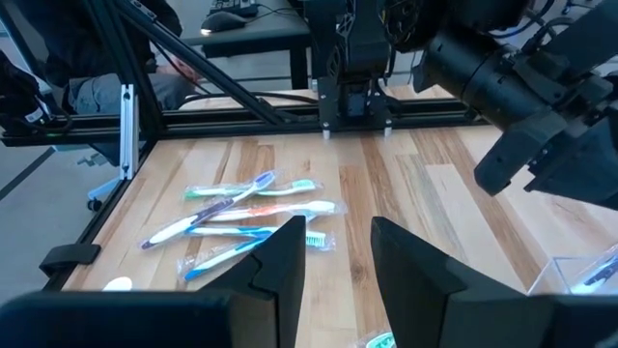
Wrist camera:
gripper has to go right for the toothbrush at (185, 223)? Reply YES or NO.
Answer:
NO
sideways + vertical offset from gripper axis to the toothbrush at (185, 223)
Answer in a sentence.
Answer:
To center the toothbrush at (185, 223) on the tool axis, the gripper moves 0.165 m to the left and 0.137 m down.
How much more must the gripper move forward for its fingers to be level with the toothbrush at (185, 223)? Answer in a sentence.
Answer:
Projected onto the approach axis, the distance from the fingertips to the toothbrush at (185, 223) comes to 0.246 m.
